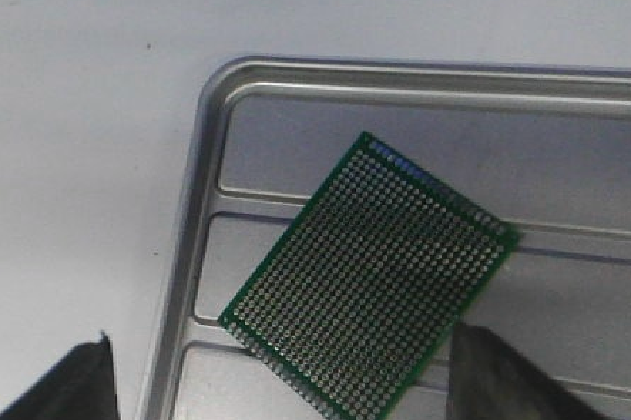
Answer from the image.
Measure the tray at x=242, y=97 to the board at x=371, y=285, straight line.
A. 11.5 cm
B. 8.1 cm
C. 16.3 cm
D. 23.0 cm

B

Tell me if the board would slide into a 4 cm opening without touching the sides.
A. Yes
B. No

B

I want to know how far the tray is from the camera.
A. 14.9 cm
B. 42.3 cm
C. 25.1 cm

C

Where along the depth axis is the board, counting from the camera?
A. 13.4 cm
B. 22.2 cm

B

